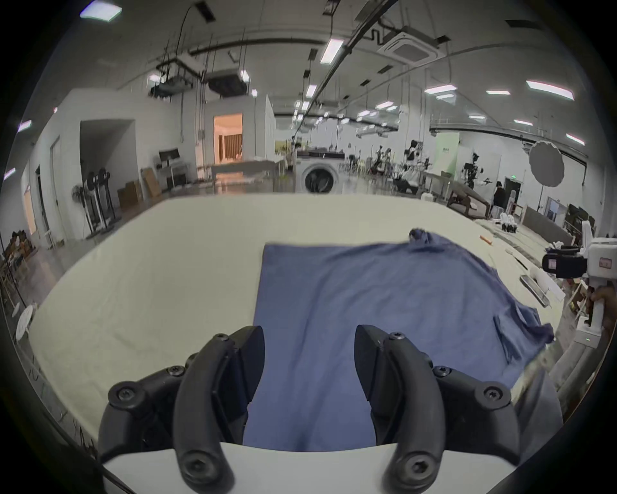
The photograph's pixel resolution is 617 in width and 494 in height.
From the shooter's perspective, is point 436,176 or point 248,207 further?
point 436,176

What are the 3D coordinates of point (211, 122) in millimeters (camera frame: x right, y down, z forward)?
(-3581, -4586, 5041)

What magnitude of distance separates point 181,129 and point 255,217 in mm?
6809

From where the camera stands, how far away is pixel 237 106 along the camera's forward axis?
4.977 meters

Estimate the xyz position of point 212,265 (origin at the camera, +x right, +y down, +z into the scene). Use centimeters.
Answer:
(-22.8, 4.3, 38.9)

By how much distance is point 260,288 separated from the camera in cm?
33.8

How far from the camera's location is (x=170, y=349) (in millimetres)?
196

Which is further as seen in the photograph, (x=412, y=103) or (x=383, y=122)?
(x=383, y=122)

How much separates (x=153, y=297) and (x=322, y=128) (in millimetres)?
8270

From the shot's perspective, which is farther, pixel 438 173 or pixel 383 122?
pixel 383 122

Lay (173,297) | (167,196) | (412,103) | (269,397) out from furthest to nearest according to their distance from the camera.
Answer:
(412,103) → (167,196) → (173,297) → (269,397)

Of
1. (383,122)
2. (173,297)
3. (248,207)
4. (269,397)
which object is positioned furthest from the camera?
(383,122)

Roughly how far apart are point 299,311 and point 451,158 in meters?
6.058

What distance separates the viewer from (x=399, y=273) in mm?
393

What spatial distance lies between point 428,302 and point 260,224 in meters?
0.553

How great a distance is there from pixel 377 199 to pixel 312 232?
64.1 cm

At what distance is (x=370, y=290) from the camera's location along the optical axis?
345 mm

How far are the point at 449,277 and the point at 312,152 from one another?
1.958 meters

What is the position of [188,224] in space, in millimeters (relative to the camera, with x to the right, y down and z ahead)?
(-467, -91, 606)

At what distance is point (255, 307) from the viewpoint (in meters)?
0.296

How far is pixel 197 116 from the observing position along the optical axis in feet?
14.537

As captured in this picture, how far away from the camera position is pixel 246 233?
0.550 meters

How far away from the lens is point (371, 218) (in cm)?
71.0
